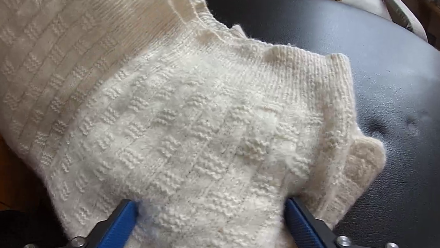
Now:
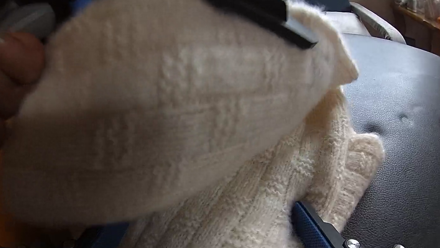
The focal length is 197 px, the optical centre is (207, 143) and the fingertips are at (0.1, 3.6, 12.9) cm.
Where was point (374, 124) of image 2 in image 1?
[379, 123]
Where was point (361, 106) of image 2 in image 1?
[369, 98]
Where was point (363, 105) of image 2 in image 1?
[371, 97]
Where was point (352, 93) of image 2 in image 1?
[362, 80]
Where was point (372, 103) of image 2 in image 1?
[382, 97]
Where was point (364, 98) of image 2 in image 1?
[374, 90]
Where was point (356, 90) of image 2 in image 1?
[367, 78]
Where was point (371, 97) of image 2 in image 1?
[382, 91]
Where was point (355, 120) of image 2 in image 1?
[360, 113]
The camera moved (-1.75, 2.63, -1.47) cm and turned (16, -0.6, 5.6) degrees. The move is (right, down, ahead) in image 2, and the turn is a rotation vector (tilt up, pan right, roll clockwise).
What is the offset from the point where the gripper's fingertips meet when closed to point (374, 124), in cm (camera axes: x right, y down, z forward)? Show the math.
Match in image 1: (379, 123)
Lens distortion: too large to triangulate
Depth by eye ≈ 15.0 cm
Right of the camera ≈ 17.6 cm
Down from the camera ≈ -2.0 cm
Offset = (right, down, depth) - fingertips = (17.6, -2.0, 15.0) - (0.1, 3.6, 12.9) = (17.5, -5.6, 2.1) cm
Between the fingers? no
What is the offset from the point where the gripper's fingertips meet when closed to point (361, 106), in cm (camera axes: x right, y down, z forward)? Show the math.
Match in image 1: (369, 98)
Lens distortion: too large to triangulate
Depth by eye ≈ 17.2 cm
Right of the camera ≈ 17.7 cm
Down from the camera ≈ -4.2 cm
Offset = (right, down, depth) - fingertips = (17.7, -4.2, 17.2) - (0.1, 3.6, 12.9) = (17.6, -7.8, 4.3) cm
Between the fingers? no
